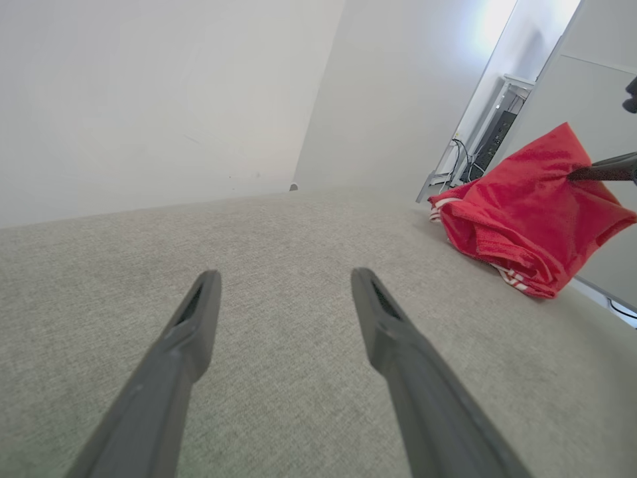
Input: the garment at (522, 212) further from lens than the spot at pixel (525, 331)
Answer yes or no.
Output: Yes
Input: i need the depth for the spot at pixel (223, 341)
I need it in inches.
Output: 7.1 in
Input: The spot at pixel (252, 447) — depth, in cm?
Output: 14.1 cm
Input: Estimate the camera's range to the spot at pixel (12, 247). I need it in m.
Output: 0.198 m
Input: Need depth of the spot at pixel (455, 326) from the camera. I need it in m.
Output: 0.264 m
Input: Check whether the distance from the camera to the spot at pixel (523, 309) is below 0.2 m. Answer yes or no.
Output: No
